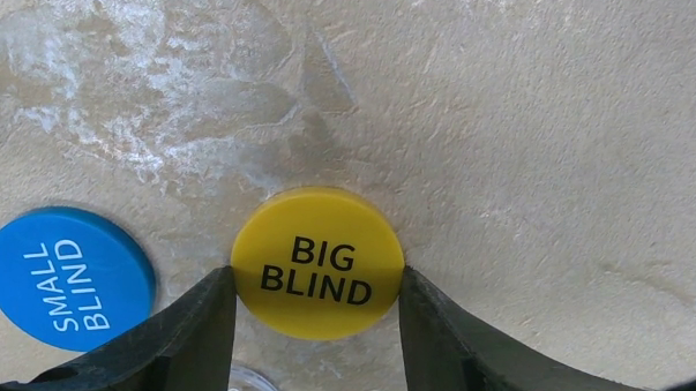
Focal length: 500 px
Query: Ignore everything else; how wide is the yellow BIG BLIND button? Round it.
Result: 5 cm.
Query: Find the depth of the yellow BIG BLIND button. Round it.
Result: 14 cm.
